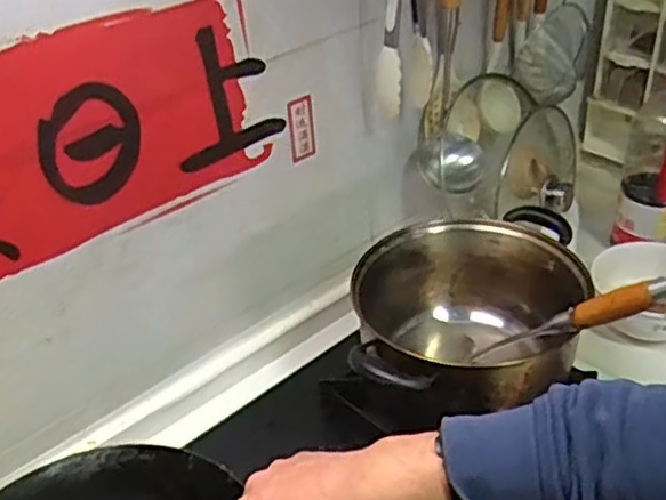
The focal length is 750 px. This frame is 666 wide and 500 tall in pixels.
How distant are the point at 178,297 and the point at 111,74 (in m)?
0.266

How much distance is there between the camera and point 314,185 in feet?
3.100

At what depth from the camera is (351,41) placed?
0.875m

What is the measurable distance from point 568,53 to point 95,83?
0.695m

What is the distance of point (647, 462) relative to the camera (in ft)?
1.298

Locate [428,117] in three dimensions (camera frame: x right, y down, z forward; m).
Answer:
(0.126, -0.173, 0.981)

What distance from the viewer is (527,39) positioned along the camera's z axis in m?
1.065

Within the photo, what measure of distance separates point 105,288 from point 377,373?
306 millimetres

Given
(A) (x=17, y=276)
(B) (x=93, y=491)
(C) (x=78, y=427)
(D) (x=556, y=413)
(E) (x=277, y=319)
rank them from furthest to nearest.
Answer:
(E) (x=277, y=319), (C) (x=78, y=427), (A) (x=17, y=276), (B) (x=93, y=491), (D) (x=556, y=413)

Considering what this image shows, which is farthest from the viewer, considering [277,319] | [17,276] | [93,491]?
[277,319]

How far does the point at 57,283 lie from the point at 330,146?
0.362 m

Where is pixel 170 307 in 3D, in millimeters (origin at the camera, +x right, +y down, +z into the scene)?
(-184, 66, 857)

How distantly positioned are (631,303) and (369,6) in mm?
445

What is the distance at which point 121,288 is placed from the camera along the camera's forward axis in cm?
80.2

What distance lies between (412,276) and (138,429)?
14.52 inches

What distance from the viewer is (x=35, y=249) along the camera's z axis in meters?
0.718

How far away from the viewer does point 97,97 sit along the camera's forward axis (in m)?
0.701

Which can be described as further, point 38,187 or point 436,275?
point 436,275

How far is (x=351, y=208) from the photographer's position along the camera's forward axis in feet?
3.273

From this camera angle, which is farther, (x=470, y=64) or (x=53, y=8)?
(x=470, y=64)

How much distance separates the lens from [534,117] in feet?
3.481

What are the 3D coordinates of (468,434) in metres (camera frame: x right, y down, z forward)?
(0.081, 0.109, 0.436)

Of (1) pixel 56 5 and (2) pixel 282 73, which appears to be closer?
(1) pixel 56 5
